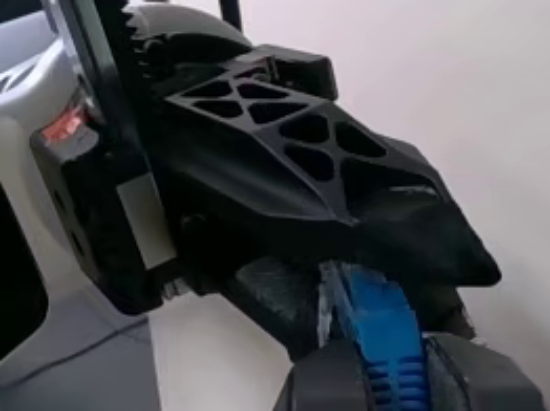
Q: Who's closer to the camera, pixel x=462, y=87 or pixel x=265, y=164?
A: Pixel x=265, y=164.
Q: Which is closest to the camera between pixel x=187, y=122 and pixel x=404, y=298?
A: Pixel x=404, y=298.
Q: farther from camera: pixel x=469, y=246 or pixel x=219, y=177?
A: Pixel x=219, y=177.
